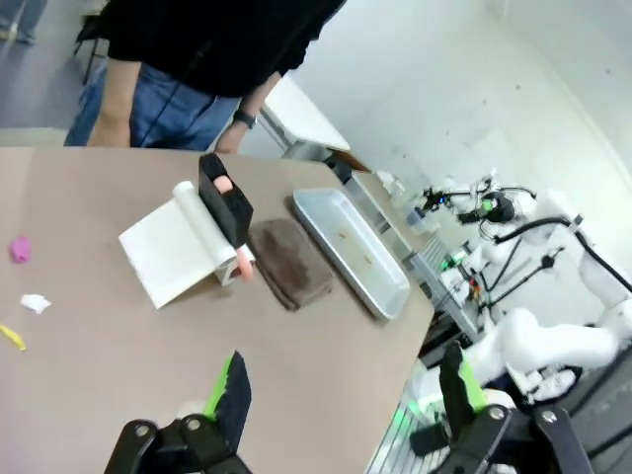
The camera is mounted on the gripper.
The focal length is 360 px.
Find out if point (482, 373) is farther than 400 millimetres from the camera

Yep

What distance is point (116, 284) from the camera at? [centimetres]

34.8 centimetres, roughly.

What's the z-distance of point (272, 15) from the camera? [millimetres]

Roughly 546 millimetres from the viewpoint.

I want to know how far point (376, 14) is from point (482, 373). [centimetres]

Close to 317.4 centimetres.

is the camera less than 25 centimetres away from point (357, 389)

Nope

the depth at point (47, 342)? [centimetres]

Maybe 25.0 centimetres.

